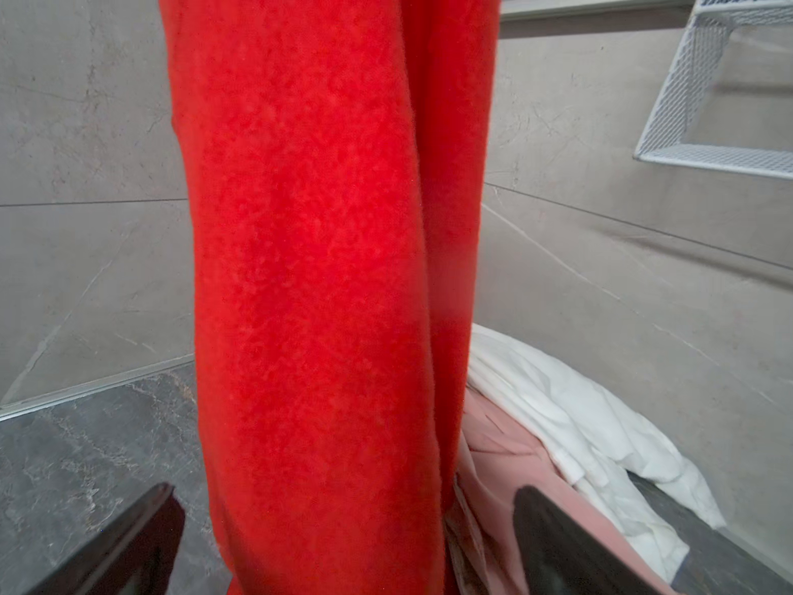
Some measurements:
**Question:** Looking from the gripper camera, is the thin white strip at 85,392 or the pale pink cloth at 504,460 the one closer to the fingertips?
**Answer:** the pale pink cloth

**Question:** Tell me: right or left, which direction moves the gripper toward the white cloth at 606,445?
**Answer:** right

**Question:** Does the gripper undershoot the white cloth at 606,445 with its fingertips when it advances 30 cm in its pointing direction? Yes or no?
**Answer:** no

